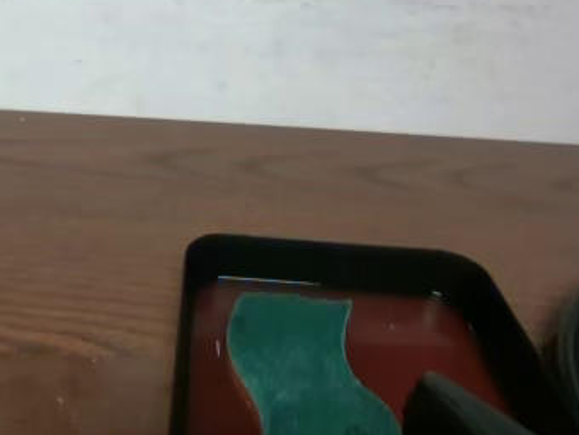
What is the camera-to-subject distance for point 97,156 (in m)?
0.506

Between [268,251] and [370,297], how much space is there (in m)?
0.076

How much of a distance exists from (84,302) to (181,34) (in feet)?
1.039

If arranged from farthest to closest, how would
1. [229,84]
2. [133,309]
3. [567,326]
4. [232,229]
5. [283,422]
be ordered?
[229,84] > [232,229] > [567,326] > [133,309] > [283,422]

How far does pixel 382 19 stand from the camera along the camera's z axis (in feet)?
1.873

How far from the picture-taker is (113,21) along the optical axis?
0.529m

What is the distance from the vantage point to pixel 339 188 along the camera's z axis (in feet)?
1.701

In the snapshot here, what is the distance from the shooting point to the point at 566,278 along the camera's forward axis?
45.1 cm

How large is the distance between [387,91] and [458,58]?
0.077m

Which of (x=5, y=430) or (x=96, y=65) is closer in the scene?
(x=5, y=430)

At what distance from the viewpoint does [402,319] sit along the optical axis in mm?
369

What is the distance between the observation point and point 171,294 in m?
0.365

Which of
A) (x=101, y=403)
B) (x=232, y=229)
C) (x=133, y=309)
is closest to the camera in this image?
(x=101, y=403)

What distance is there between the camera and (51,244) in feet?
1.270

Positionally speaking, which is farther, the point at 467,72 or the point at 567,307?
the point at 467,72

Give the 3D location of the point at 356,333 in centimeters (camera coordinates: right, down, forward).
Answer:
(3.9, 7.1, 35.3)

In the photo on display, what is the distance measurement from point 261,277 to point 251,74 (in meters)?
0.283

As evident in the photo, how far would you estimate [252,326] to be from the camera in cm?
30.7

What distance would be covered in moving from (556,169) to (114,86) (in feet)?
1.529

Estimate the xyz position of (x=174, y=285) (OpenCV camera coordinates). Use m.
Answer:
(-0.079, 0.046, 0.372)

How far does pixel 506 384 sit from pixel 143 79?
0.432m

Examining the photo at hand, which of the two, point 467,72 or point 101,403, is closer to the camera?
point 101,403

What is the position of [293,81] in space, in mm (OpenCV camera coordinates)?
(2, -145, 595)
